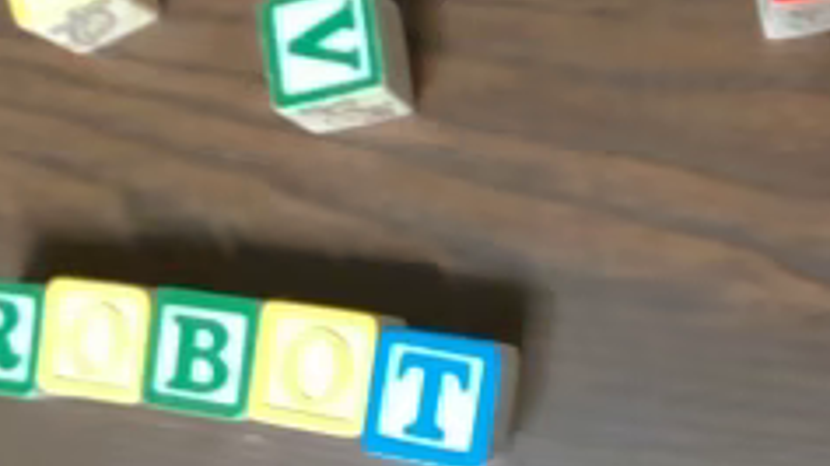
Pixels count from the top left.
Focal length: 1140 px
Please say which way the yellow block seen at 96,313 must be moved horizontally for it to be centred in this photo. Right
In terms of width, is the green block seen at 208,320 larger than 0.01 metres? Yes
Relative to the yellow block seen at 96,313, how far left/right, up/down and forward/back is the green block seen at 208,320, using the camera's directions? (in m) Right: 0.030 metres, then down: 0.002 metres, then back: 0.010 metres
